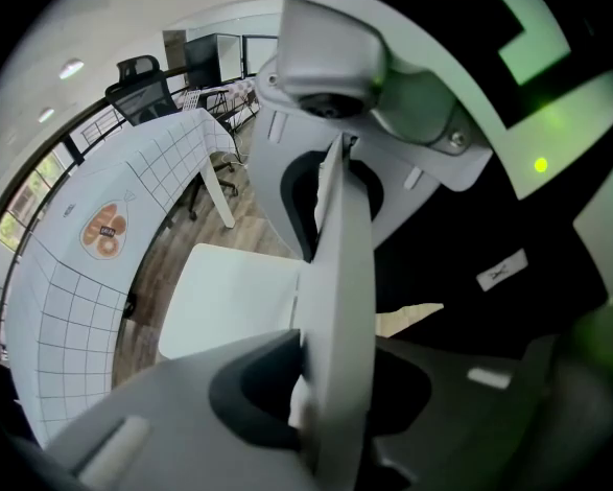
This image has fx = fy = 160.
**Question:** Tell me how far into the scene the backrest located at <342, 256> sits, measured from the camera. (in millimetres) Digits only.
**Answer:** 69

**Question:** Where along the depth axis is the spot at pixel <344, 237>, counting from the camera, in millimetres? Digits only.
**Answer:** 73

**Question:** Which is nearest the camera out of the spot at pixel <238, 205> and the spot at pixel <293, 206>?
**Answer:** spot at pixel <293, 206>

